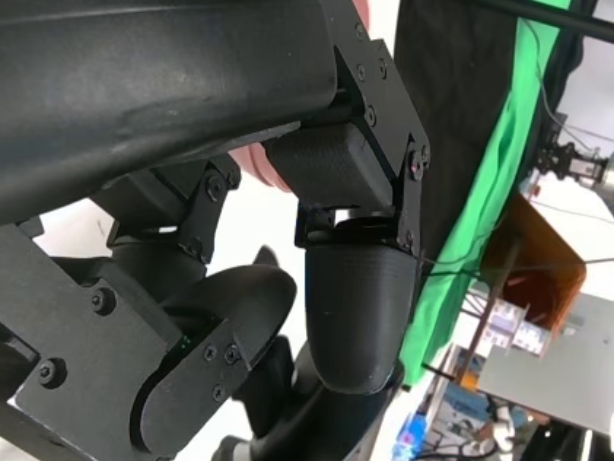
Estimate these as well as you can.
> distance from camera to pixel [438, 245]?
99.1 cm.
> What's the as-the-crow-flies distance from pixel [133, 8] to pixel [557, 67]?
120.0 cm.
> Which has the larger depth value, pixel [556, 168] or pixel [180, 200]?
Pixel [556, 168].
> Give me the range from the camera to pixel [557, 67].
111.2 cm.
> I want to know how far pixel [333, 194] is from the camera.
12.5 cm.
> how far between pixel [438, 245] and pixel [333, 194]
89.5 cm.
